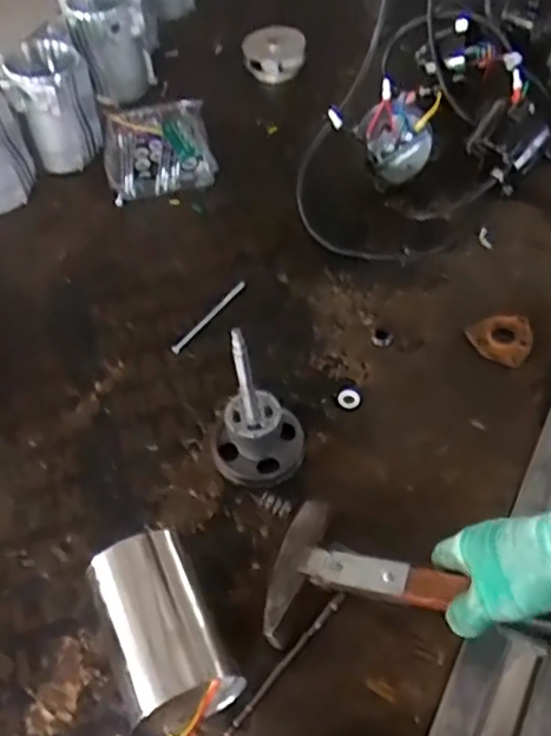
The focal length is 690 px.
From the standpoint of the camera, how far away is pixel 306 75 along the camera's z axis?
1.117m

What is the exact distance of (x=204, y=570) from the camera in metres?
0.619

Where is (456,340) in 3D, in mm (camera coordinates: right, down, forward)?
(195, -29, 750)

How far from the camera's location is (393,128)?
2.895 feet

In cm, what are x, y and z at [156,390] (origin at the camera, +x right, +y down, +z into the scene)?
(-12.9, 2.5, 75.4)

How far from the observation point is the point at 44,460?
2.310 ft

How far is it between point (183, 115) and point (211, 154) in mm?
116

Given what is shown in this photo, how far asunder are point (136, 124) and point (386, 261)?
1.398ft

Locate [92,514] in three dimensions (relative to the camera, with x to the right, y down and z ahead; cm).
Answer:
(-17.7, 14.2, 66.6)

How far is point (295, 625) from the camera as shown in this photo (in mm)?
577

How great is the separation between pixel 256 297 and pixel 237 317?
39 mm

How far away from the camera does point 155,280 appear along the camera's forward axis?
867mm

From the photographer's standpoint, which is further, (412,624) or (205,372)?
(205,372)

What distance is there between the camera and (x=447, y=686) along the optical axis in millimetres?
551

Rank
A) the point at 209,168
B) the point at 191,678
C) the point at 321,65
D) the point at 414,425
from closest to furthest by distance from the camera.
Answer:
the point at 191,678
the point at 414,425
the point at 209,168
the point at 321,65

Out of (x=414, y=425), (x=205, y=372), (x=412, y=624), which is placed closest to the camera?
(x=412, y=624)

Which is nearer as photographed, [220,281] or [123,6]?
[220,281]

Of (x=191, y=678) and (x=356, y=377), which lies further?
(x=356, y=377)

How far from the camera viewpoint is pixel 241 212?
920mm

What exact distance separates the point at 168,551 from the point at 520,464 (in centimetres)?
34.2

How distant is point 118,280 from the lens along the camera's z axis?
85.6cm

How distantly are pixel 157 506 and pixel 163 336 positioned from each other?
0.211m

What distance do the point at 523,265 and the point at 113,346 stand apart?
0.481 m
